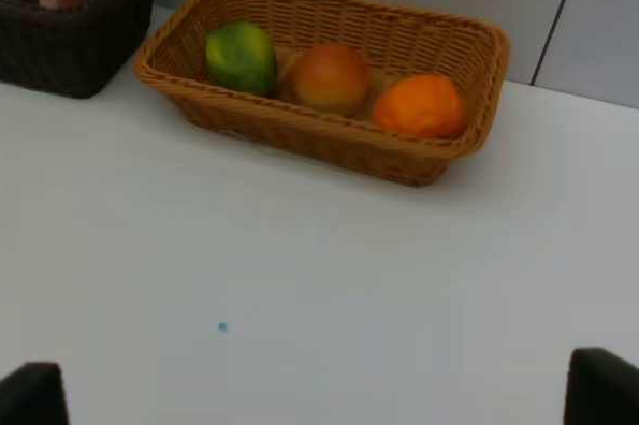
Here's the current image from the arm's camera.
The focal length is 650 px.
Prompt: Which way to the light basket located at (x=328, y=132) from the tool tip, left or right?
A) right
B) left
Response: A)

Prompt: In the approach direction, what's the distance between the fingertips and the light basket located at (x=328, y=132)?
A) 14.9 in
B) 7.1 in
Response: A)

